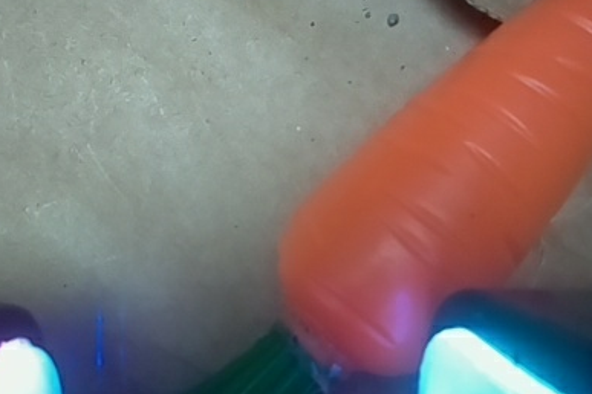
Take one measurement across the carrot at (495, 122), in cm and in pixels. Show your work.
True size ~ 2.5 cm
Endpoints: (447, 72), (567, 196)
Size in the image = sqrt((567 - 447)**2 + (196 - 72)**2) = 173 px
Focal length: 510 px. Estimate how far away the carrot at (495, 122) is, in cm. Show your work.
Distance from the camera = focal length * true size / size in the image = 510 * 2.5 / 173 = 7.4 cm
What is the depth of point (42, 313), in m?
0.08
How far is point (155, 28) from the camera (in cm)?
8.9
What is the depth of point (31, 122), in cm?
8.5
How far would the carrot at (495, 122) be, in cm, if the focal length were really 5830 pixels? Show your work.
Distance from the camera = focal length * true size / size in the image = 5830 * 2.5 / 173 = 84.2 cm
